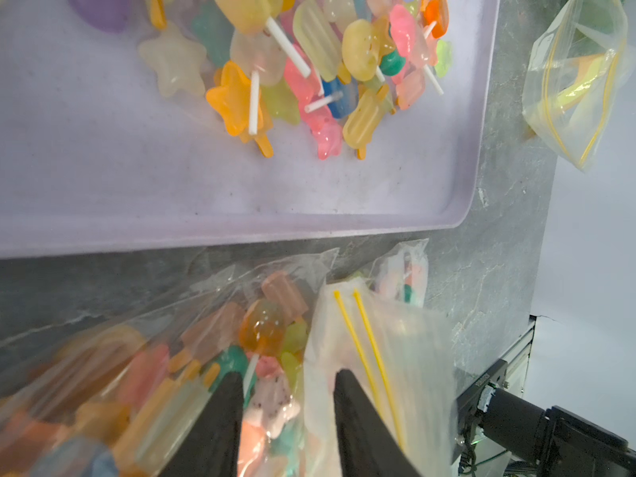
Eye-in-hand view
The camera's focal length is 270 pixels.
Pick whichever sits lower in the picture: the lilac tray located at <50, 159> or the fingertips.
In the picture, the fingertips appear lower than the lilac tray located at <50, 159>.

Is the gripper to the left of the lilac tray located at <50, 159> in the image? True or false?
false

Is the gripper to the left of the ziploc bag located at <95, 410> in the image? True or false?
false

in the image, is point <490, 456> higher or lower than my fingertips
Point <490, 456> is lower in the image.

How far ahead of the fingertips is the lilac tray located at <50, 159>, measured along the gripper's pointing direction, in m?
0.013 m in the pointing direction.

